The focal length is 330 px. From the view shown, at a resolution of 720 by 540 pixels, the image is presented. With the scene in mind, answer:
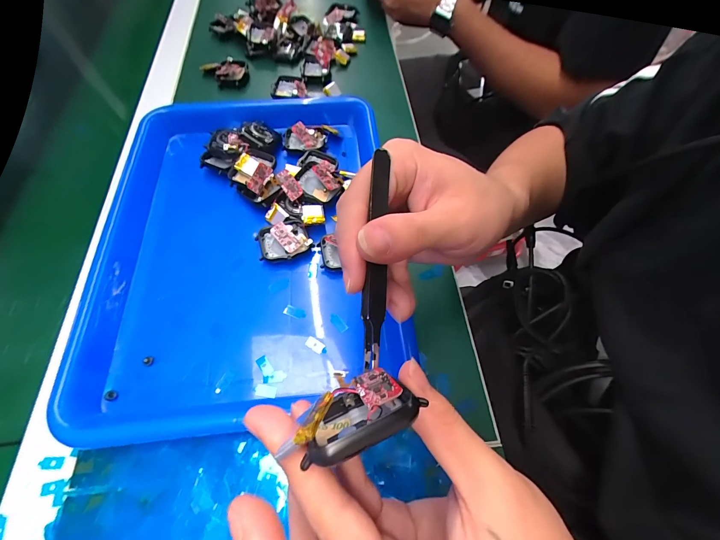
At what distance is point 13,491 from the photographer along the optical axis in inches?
8.55

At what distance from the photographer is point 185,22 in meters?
0.497

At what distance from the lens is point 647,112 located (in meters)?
0.243

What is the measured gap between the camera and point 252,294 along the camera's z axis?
282 millimetres

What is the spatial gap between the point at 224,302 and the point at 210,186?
0.126 metres

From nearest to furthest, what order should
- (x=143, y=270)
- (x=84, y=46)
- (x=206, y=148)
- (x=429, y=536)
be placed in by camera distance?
(x=429, y=536), (x=143, y=270), (x=206, y=148), (x=84, y=46)

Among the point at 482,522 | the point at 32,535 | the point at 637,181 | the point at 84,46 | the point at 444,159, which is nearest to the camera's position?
the point at 482,522

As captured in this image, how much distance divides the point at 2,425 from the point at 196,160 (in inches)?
10.50

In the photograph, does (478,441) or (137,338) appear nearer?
(478,441)

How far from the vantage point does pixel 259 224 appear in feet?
1.018

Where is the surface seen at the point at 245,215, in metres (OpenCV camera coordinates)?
(-0.110, -0.052, 0.313)

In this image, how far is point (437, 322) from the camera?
0.920 feet

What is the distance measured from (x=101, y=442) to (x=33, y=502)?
6.6cm

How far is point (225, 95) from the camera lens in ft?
1.409

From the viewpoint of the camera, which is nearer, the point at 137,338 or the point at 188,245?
the point at 137,338

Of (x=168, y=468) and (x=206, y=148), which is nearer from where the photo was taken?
(x=168, y=468)

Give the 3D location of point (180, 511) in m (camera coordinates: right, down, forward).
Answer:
(-0.116, 0.156, 0.210)

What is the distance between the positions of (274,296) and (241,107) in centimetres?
22.9

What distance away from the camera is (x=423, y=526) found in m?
0.146

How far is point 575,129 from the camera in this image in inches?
11.34

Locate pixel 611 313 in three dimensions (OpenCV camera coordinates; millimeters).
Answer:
(215, 37, 278)

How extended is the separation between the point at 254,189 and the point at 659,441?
395 mm

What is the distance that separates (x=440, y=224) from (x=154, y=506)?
254 millimetres
